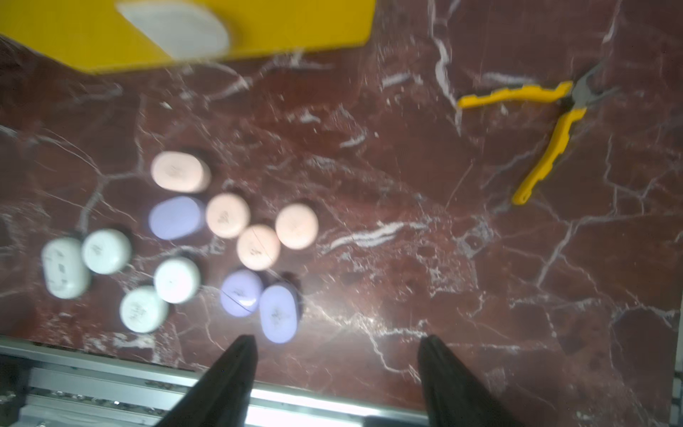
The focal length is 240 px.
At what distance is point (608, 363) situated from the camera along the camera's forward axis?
277mm

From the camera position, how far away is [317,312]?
0.290 metres

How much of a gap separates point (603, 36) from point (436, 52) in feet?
0.655

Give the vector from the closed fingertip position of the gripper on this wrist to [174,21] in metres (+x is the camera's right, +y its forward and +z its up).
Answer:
(-0.073, 0.013, 0.130)

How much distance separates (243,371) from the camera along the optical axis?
0.084m

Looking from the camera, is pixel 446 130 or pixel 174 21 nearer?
pixel 174 21

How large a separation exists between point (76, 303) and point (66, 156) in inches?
6.83

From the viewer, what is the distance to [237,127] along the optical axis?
299 mm

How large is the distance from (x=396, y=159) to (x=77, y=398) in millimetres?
480

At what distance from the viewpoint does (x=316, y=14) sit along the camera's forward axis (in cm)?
12.4

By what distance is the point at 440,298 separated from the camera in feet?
0.937

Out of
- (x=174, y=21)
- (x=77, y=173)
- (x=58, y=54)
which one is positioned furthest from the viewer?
(x=77, y=173)

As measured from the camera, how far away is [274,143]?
0.974 ft

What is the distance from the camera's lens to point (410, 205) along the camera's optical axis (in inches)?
11.41

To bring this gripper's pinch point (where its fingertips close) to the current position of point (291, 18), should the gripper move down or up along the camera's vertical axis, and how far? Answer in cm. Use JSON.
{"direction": "up", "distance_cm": 14.3}

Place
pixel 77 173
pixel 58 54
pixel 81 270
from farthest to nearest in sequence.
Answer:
pixel 77 173, pixel 81 270, pixel 58 54

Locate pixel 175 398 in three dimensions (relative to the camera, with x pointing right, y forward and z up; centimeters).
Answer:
(-19.3, 29.0, -21.3)

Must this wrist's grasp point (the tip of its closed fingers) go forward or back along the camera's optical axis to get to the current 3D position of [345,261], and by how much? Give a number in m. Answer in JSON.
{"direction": "forward", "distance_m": 0.195}

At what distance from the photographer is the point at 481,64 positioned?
11.46 inches

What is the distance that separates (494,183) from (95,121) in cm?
50.3

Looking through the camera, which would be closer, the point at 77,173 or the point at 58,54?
the point at 58,54

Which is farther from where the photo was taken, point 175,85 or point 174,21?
point 175,85

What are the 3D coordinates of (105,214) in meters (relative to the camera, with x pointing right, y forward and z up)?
(-0.289, 0.301, -0.005)

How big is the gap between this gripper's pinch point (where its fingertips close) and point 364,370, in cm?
23.3

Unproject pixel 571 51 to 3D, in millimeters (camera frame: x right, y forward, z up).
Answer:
(284, 288, 177)

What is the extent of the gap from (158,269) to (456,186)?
0.362m

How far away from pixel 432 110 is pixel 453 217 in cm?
12.4
